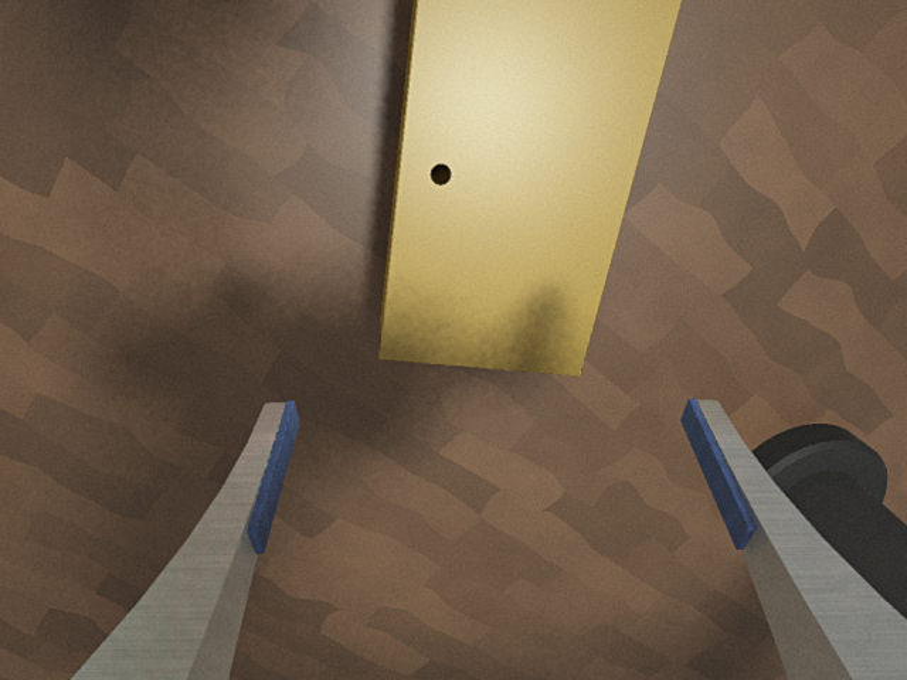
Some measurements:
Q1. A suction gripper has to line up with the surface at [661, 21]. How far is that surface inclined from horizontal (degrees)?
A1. 0

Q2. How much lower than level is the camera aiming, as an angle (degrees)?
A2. 64

